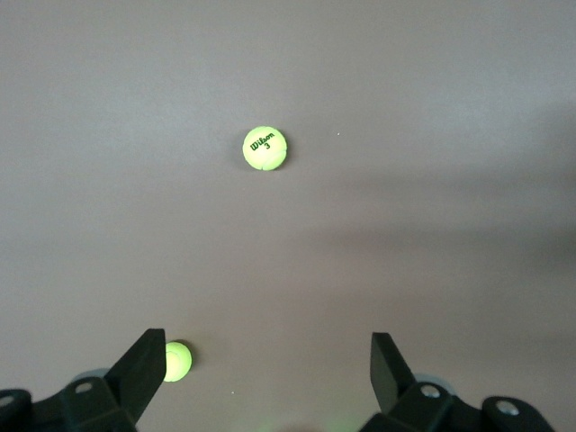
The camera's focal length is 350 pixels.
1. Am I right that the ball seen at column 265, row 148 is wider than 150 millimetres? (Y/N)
N
